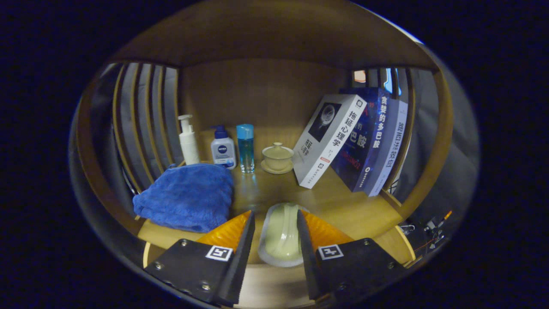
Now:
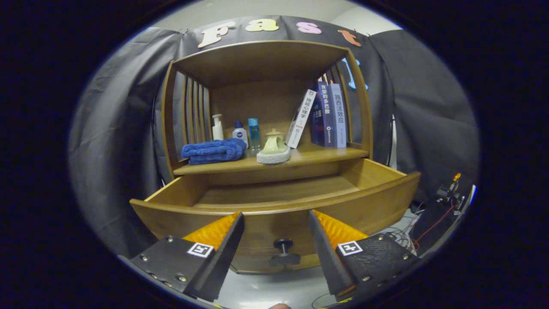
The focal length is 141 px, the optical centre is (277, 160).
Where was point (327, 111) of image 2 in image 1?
[376, 144]
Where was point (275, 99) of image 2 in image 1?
[285, 90]
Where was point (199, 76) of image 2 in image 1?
[159, 54]
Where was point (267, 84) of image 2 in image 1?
[275, 64]
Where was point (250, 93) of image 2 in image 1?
[245, 76]
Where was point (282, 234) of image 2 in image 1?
out of view
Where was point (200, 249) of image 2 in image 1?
on the gripper
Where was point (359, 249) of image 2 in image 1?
on the gripper
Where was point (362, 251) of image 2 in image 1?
on the gripper
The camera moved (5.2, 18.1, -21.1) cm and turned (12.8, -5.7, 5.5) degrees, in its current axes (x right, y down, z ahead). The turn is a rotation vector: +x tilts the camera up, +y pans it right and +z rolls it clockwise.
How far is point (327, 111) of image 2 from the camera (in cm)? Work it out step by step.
Same point in image 1: (376, 144)
Lens distortion: too large to triangulate
Estimated depth ≈ 42.7 cm
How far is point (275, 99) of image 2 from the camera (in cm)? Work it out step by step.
Same point in image 1: (285, 90)
Lens distortion: too large to triangulate
Estimated depth ≈ 60.4 cm
